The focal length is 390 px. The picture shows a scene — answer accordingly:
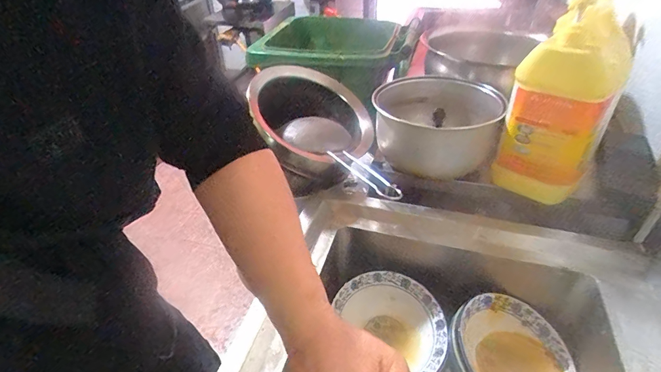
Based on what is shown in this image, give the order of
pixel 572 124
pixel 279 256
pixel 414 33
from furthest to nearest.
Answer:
pixel 414 33, pixel 572 124, pixel 279 256

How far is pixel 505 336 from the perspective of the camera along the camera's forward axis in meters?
0.666

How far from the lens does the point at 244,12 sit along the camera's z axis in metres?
2.427

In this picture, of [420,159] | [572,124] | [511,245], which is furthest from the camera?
[420,159]

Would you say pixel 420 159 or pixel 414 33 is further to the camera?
pixel 414 33

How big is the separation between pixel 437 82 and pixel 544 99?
280 mm

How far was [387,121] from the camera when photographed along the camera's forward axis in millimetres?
680

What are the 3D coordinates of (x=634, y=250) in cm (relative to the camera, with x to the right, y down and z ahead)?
(50.1, 10.7, 64.0)

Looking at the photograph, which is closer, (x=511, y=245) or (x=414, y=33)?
(x=511, y=245)

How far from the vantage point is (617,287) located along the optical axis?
0.608 m

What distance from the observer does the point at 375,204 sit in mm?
718

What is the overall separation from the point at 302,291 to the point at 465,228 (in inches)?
15.93

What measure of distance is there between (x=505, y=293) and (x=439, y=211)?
0.188 metres

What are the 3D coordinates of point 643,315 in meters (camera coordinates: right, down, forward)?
(0.462, 0.191, 0.573)

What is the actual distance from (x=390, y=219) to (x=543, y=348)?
0.330 metres

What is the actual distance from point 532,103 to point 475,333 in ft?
1.295

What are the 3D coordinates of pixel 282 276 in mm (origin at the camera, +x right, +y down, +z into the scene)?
(-46, 85, 367)

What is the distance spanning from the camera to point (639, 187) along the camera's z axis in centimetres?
66.7

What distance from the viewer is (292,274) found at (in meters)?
0.362

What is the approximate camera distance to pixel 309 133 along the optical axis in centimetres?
79.9

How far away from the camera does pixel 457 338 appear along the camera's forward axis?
2.061 ft

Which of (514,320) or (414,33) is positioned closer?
(514,320)
